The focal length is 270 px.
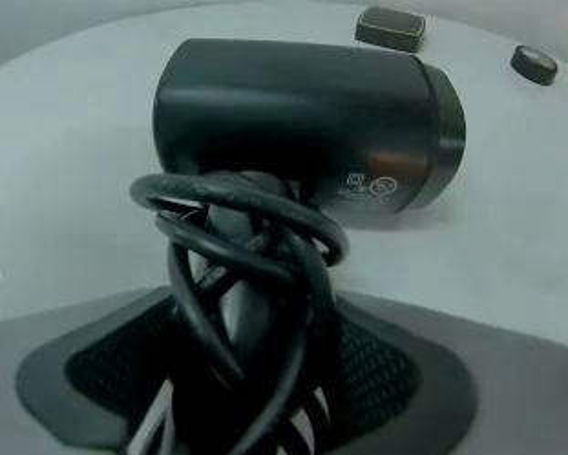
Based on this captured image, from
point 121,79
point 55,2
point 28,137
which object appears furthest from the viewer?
point 55,2

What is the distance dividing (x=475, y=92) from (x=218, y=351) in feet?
0.870

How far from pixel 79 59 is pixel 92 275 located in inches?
10.88

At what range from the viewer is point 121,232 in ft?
0.459

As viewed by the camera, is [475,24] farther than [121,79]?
Yes

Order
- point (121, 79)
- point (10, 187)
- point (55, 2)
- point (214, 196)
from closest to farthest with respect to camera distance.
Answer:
point (214, 196), point (10, 187), point (121, 79), point (55, 2)

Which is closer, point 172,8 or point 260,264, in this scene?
point 260,264

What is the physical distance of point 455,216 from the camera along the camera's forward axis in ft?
0.481

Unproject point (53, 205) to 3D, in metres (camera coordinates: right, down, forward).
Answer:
(-0.148, -0.006, 0.144)

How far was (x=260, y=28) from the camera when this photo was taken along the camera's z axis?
249mm

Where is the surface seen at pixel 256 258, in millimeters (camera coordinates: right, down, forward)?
(-9, 10, 92)

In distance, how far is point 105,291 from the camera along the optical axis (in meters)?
0.127

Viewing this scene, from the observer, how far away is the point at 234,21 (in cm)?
25.9

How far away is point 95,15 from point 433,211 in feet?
1.803

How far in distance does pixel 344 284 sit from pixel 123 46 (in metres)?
0.329

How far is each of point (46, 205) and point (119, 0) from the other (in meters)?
0.384

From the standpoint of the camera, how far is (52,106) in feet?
0.613

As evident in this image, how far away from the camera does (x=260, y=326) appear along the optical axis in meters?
0.095

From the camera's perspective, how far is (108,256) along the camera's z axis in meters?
0.134

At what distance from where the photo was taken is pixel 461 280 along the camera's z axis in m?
0.130

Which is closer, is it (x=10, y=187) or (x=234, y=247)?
(x=234, y=247)

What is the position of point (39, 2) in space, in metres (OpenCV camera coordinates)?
(-0.454, -0.392, 0.273)

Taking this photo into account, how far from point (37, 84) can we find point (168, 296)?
309mm
